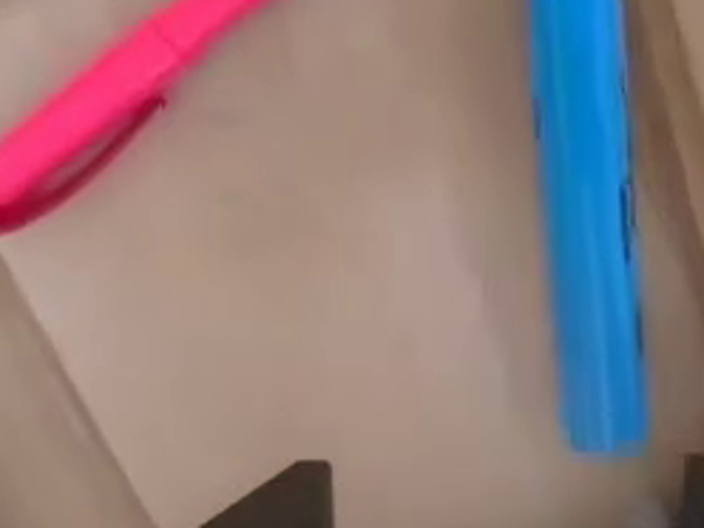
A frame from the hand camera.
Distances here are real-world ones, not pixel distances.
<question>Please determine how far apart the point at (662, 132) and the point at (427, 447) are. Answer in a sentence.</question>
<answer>That's roughly 0.085 metres.</answer>
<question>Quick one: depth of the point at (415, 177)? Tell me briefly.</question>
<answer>About 0.184 metres.</answer>
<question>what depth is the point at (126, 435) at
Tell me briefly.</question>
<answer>Roughly 0.215 metres from the viewpoint.</answer>
